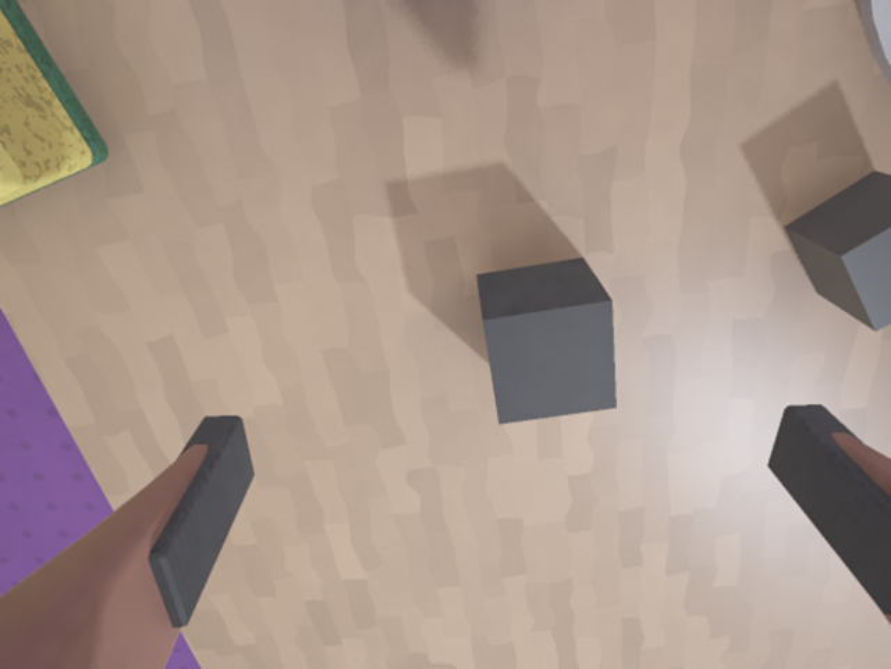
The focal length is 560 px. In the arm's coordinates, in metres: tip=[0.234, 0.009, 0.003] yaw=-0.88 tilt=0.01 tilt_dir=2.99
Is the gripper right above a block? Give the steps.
Block: at (549, 340)
Where the gripper would land: (493, 336)
Error right in the image ~ 0.012 m
Error up in the image ~ -0.001 m
Image right, in the arm's axes = (cos(yaw), sin(yaw)) = (cos(-0.88), sin(-0.88)) = (0.637, -0.771)
Image up, in the arm's axes = (-sin(yaw), cos(yaw)) = (0.771, 0.637)
Move = error right * image right + error up * image up = 0.012 * (0.637, -0.771) + (-0.001) * (0.771, 0.637) = (0.007, -0.010) m
New position = tip + move = (0.234, 0.009) + (0.007, -0.010) = (0.241, -0.001) m
Distance to move = sqrt(0.007**2 + (-0.010)**2) = 0.012 m
Lined up (within 0.02 m)? 0.012 < 0.02, so yes
